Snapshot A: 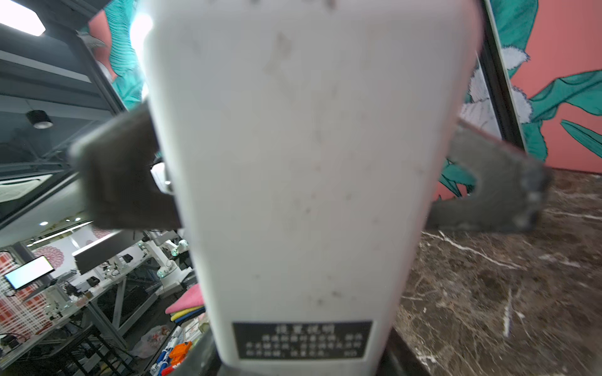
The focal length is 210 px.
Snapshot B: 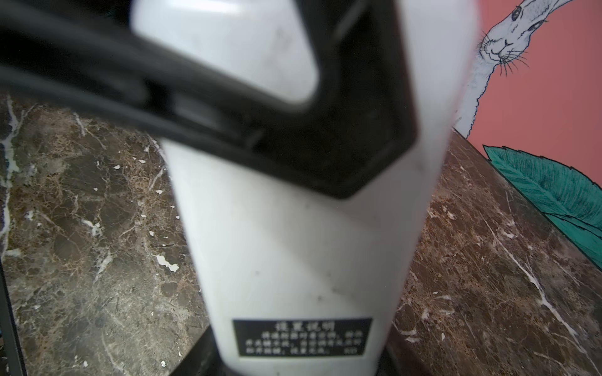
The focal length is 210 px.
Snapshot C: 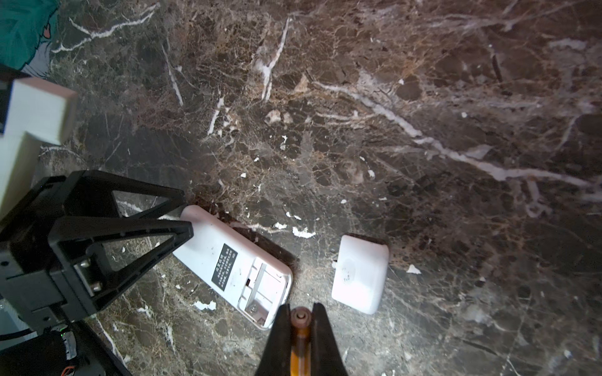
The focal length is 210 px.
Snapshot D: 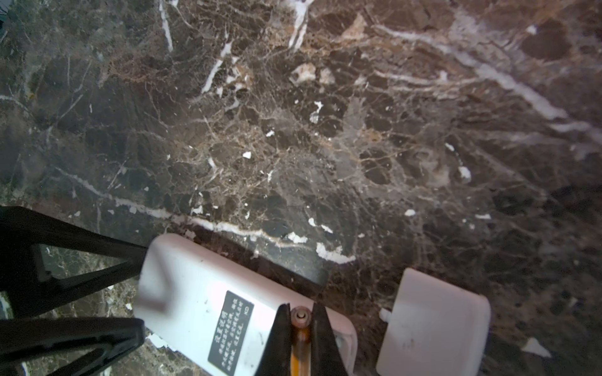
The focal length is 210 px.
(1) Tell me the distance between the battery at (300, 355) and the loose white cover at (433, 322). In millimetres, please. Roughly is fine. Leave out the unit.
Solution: 60
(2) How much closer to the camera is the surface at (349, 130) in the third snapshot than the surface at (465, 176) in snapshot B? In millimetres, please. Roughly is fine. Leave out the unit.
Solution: 233
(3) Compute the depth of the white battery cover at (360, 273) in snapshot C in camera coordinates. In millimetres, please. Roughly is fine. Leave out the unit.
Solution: 156
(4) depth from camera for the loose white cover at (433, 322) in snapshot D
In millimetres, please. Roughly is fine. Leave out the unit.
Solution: 92
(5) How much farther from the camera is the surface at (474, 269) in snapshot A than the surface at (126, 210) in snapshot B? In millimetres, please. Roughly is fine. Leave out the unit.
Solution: 133
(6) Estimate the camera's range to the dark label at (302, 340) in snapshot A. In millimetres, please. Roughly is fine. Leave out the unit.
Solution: 61
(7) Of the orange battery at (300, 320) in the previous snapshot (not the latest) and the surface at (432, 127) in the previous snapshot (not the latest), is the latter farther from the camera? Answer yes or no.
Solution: yes
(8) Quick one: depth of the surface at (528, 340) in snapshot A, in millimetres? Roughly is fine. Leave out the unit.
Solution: 281
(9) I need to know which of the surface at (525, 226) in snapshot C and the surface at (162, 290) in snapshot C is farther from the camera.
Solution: surface at (162, 290) in snapshot C
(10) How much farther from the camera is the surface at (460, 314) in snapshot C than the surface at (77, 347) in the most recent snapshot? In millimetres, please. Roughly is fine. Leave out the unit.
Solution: 48
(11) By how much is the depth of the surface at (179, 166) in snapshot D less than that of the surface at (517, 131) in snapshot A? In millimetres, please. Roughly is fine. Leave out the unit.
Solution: 451
